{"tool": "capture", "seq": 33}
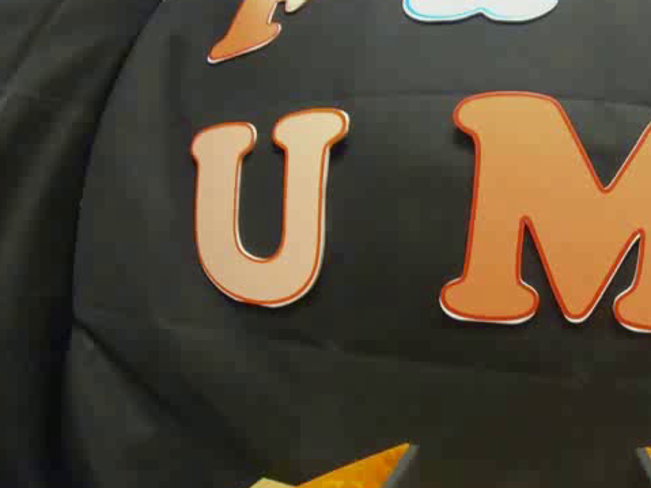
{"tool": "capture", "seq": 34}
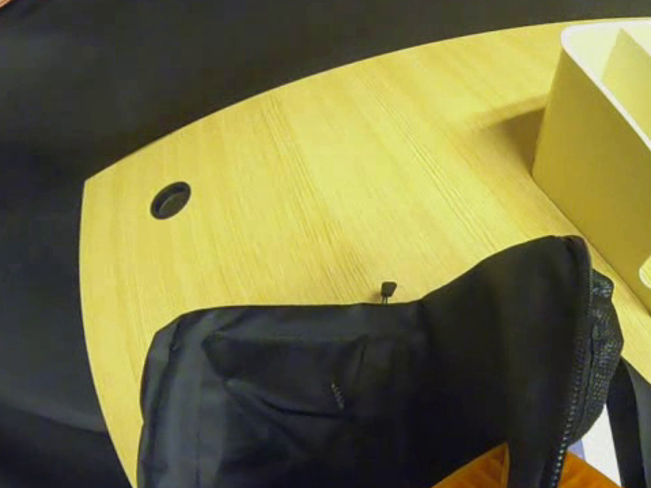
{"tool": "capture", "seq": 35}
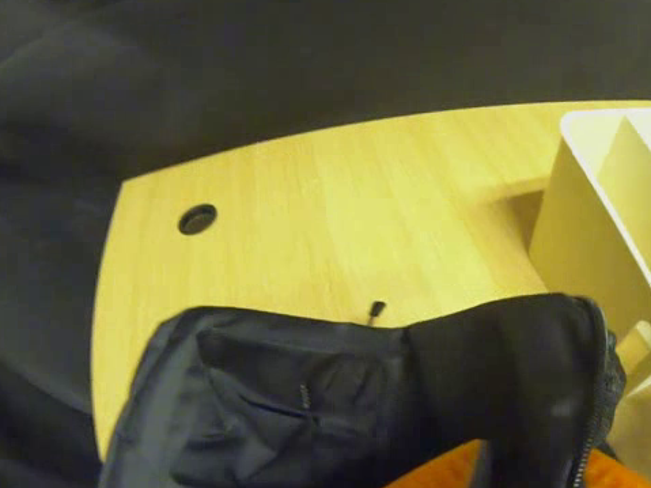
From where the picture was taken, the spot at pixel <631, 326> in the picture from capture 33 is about 0.418 meters away.
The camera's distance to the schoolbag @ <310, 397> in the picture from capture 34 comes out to 0.314 meters.
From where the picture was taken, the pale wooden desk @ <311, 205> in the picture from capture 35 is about 0.573 meters away.
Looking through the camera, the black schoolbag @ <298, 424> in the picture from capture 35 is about 0.324 meters away.
